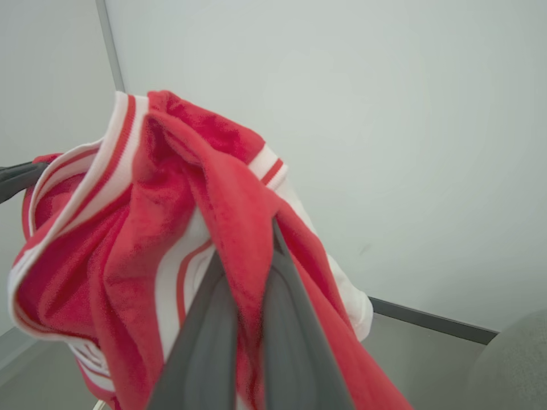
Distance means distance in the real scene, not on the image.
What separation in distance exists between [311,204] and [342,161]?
0.137m

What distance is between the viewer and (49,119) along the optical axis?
0.716 metres

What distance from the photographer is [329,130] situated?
2.198 ft

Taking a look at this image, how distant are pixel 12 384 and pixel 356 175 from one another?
101.6cm

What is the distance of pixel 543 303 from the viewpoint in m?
0.624

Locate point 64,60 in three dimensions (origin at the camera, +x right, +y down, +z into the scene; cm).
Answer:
(-58.2, -40.7, 73.9)

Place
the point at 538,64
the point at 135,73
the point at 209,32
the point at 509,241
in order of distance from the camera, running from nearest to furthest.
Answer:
the point at 538,64 < the point at 509,241 < the point at 209,32 < the point at 135,73

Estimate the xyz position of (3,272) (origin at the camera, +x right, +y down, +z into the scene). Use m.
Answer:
(-0.690, 0.170, 0.621)

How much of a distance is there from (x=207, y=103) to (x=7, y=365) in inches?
35.43

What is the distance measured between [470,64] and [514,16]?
8.2 centimetres

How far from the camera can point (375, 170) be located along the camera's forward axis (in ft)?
2.172

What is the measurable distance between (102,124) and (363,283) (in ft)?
3.035

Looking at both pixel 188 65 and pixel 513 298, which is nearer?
pixel 513 298

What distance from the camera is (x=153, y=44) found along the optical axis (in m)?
0.783

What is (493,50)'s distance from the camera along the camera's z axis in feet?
1.662

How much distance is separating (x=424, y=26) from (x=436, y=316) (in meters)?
0.648

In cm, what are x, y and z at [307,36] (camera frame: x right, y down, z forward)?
(6.9, -34.7, 61.5)

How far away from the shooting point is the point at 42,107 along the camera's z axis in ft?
2.291

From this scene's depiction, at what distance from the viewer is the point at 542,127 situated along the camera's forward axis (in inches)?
20.40

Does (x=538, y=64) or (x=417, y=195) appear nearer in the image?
(x=538, y=64)

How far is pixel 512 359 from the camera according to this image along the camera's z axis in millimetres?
373

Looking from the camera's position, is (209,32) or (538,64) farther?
(209,32)

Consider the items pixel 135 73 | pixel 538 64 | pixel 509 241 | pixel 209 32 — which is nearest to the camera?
pixel 538 64
